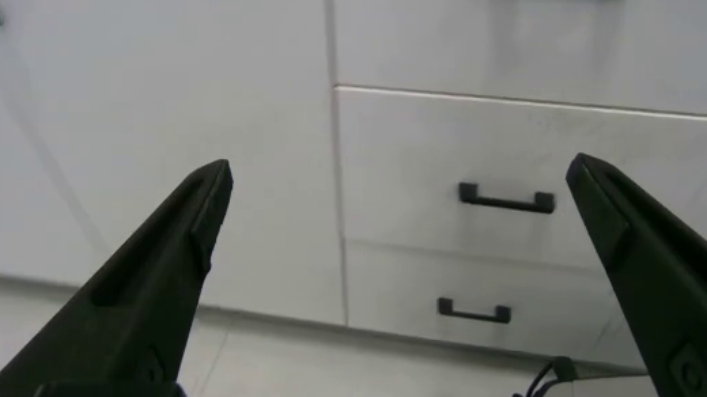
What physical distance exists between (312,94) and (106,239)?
0.376 meters

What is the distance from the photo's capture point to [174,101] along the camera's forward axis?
1.485 feet

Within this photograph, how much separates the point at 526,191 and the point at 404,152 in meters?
0.136

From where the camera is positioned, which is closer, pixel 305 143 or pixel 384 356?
pixel 305 143

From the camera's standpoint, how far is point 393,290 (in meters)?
0.598

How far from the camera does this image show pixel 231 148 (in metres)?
0.479

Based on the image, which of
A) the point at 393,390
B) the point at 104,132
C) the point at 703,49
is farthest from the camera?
the point at 393,390

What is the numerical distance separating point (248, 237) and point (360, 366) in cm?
31.1

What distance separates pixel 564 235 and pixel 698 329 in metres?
0.453

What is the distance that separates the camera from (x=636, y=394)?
50.3 cm

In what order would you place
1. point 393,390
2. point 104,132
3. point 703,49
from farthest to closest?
1. point 393,390
2. point 104,132
3. point 703,49

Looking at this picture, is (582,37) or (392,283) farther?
(392,283)

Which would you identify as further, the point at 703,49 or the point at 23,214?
the point at 23,214

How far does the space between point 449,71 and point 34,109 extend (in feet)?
1.433

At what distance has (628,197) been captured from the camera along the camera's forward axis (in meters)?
0.105

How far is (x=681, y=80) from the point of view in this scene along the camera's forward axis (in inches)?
14.46

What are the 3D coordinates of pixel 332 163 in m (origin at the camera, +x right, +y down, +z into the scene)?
(-0.022, -0.037, 0.473)

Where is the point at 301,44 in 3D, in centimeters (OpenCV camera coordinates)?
(-4.6, -13.6, 39.4)

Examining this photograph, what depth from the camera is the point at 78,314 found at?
7.8cm

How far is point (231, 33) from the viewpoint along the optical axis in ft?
1.301

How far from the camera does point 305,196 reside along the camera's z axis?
0.508 metres

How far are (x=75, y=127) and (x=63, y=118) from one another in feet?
0.046

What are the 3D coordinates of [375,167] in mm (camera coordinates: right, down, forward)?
(24, -32, 469)
